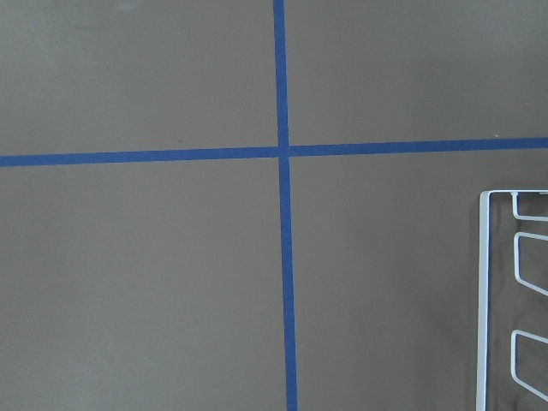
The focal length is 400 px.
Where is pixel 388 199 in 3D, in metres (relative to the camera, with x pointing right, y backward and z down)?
(0.108, -0.377, -0.007)

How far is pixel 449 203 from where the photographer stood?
375 mm

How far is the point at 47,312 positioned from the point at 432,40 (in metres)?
0.45

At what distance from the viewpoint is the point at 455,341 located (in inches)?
14.76

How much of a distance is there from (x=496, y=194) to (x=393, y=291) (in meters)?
0.13

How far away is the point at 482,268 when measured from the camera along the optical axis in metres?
0.37

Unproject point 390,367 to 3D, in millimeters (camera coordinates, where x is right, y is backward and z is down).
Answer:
(110, -377, 152)

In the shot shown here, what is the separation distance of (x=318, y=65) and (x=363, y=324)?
250mm

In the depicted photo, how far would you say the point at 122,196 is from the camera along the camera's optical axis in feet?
1.26

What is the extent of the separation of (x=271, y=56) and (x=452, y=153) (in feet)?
0.64

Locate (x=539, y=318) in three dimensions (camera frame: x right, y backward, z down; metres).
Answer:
(0.249, -0.370, 0.105)

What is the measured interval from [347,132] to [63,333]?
1.103ft

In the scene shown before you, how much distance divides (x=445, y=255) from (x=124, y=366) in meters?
0.33

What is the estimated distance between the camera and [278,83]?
0.38 metres

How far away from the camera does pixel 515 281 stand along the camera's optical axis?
0.37m

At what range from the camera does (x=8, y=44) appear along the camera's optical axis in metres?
0.39

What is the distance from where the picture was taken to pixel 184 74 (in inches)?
15.04

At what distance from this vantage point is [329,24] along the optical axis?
378mm
